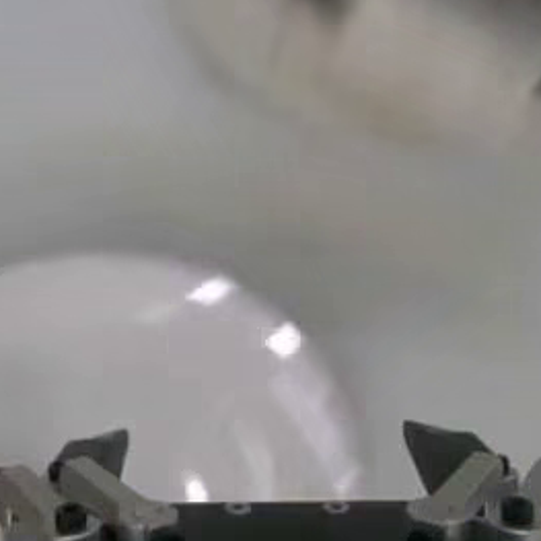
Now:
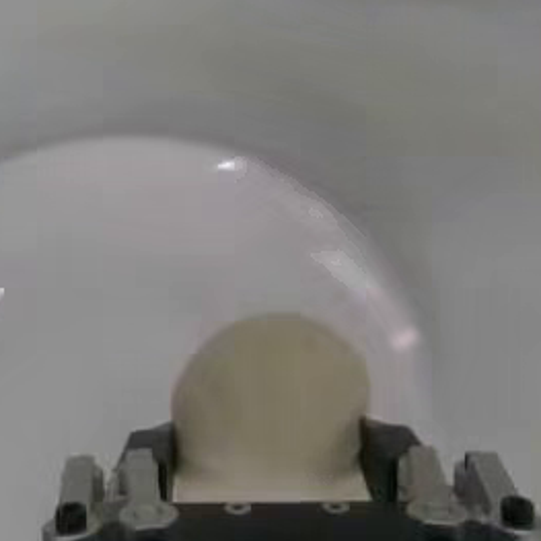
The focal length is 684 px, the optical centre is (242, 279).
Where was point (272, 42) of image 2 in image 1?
[254, 176]
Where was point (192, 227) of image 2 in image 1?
[166, 334]
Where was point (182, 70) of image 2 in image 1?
[172, 196]
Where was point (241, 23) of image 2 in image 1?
[229, 158]
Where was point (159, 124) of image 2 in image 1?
[148, 241]
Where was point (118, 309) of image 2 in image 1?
[94, 400]
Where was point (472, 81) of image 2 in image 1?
[427, 221]
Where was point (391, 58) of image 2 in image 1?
[358, 197]
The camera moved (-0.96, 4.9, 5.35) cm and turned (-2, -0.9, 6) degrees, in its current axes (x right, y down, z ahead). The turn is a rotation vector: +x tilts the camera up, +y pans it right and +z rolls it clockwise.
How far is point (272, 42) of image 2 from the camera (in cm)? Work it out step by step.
Same point in image 1: (254, 176)
Lens distortion: small
Without the rotation = (254, 176) rotated by (2, 0.9, -6) degrees = (253, 150)
Parallax in y = 150 - 42 = 108 px
Pixels from centre = 150 - 279 = -129 px
Depth = (focal length · move down - pixels from centre · move ahead) / parallax = (684 · 4.9 - (-129) · 5.35) / 108 = (3351.6 - (-690.15)) / 108 = 4041.75 / 108 = 37.4 cm
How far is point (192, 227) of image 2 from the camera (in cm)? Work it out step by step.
Same point in image 1: (166, 334)
Lens distortion: small
Without the rotation = (166, 334) rotated by (2, 0.9, -6) degrees = (182, 317)
Parallax in y = 317 - 227 = 90 px
Pixels from centre = 317 - 279 = 38 px
Depth = (focal length · move down - pixels from centre · move ahead) / parallax = (684 · 4.9 - 38 · 5.35) / 90 = (3351.6 - 203.3) / 90 = 3148.3 / 90 = 35.0 cm
